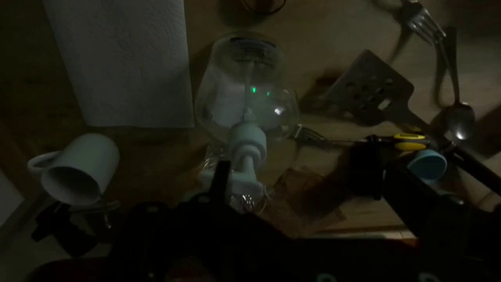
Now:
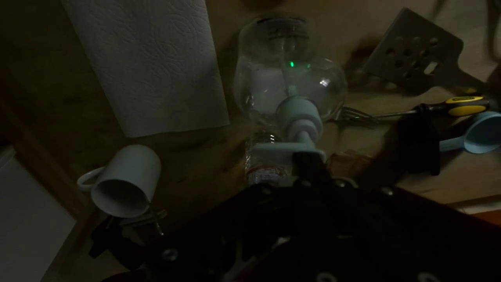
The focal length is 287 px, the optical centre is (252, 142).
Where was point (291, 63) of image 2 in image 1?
[253, 89]
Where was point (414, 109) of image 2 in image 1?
[365, 138]
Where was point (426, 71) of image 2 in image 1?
[379, 106]
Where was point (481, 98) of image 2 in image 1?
[424, 137]
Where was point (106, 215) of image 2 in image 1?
[54, 200]
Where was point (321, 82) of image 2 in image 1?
[275, 110]
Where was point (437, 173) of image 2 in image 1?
[379, 198]
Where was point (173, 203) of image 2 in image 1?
[127, 196]
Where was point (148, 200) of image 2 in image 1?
[101, 191]
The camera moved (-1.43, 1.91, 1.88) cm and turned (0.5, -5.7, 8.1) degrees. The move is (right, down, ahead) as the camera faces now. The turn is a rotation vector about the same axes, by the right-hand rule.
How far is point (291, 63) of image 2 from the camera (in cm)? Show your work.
Same point in image 1: (253, 89)
Lens distortion: small
Corrected for the turn = (253, 89) rotated by (-0.5, 5.7, -8.1) degrees = (274, 90)
Shift in y = 90 - 63 = 27 px
Pixels from centre = 90 - 142 = -52 px
Depth = (focal length * move down - pixels from centre * move ahead) / shift = (287 * 1.91 - (-52) * 1.88) / 27 = (548.17 - (-97.76)) / 27 = 645.93 / 27 = 23.9 cm
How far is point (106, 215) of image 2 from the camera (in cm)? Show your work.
Same point in image 1: (54, 200)
Lens distortion: small
Corrected for the turn = (54, 200) rotated by (-0.5, 5.7, -8.1) degrees = (103, 223)
Shift in y = 223 - 215 = 8 px, too small to triangulate
Estimated depth: about 60.7 cm
